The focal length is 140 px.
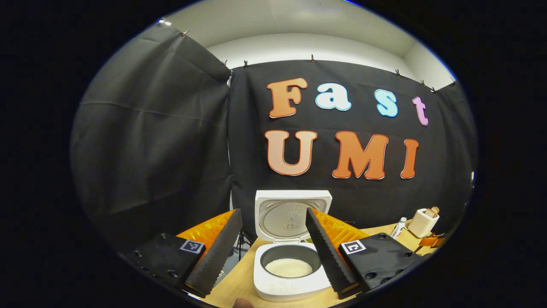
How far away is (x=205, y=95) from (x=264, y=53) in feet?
2.211

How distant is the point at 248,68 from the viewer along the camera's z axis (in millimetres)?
880

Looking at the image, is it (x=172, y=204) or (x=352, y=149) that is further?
(x=352, y=149)

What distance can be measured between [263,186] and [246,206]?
25.3cm

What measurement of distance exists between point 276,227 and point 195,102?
78.0cm

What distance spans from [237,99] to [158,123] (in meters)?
0.651

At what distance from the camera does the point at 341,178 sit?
727 mm

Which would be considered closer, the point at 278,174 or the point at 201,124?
the point at 201,124

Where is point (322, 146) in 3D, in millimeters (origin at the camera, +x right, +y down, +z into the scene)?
(286, -60, 763)

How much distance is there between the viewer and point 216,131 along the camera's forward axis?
32.73 inches

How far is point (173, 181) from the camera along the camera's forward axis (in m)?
0.489

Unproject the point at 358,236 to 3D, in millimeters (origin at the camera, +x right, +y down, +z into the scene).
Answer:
(69, 75, 76)

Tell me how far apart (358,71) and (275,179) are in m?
1.052

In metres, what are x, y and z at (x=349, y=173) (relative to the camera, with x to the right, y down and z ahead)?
(0.449, 0.119, 0.708)

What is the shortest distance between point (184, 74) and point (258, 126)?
2.055 ft

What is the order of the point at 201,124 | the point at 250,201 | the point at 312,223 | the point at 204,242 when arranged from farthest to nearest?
the point at 250,201, the point at 201,124, the point at 312,223, the point at 204,242

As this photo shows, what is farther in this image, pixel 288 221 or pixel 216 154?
pixel 216 154

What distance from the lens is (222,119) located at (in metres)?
0.881

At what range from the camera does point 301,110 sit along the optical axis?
0.800 meters

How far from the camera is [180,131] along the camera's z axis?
0.536 m

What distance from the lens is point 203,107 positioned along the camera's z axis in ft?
2.253

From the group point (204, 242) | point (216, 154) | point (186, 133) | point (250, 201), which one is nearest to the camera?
point (204, 242)

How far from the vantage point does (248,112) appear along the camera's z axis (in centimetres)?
92.0
